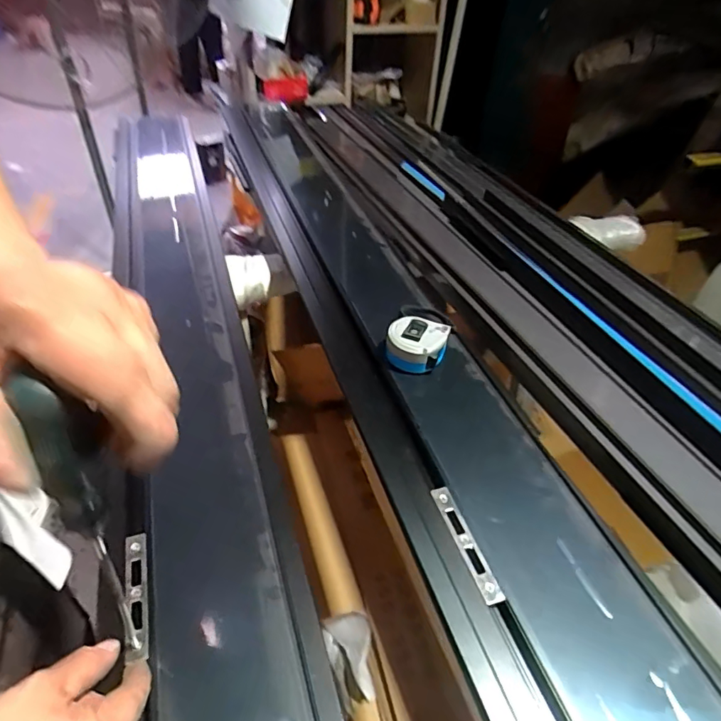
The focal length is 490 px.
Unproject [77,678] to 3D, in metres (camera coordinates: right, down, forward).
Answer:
(-0.183, 0.205, 0.319)

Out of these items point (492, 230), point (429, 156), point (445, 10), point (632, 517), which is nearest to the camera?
point (632, 517)

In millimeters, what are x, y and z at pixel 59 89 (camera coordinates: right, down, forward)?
(-1049, -945, 1723)

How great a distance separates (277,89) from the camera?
1.479 m

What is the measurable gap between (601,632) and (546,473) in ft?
0.465

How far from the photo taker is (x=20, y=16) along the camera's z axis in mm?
1560

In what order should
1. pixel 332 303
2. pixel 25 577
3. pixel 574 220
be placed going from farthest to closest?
pixel 574 220 > pixel 332 303 > pixel 25 577

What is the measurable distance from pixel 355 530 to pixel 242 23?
1347 millimetres

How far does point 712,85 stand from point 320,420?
2.116m

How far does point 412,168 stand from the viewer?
1079 mm

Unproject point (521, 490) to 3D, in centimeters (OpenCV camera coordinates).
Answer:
(15.0, 12.2, 46.1)

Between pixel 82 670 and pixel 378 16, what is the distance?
5.391 ft

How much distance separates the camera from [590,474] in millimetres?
545

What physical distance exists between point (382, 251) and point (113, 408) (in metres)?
0.629

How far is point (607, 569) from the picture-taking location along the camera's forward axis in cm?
41.5

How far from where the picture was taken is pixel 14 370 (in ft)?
0.599

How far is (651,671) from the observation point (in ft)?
1.176

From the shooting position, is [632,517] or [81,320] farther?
[632,517]

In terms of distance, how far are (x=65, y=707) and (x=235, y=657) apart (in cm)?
13.3

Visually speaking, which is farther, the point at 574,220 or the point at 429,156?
the point at 429,156

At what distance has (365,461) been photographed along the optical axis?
4.520ft

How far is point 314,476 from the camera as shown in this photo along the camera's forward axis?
139.9cm

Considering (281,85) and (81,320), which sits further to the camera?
(281,85)
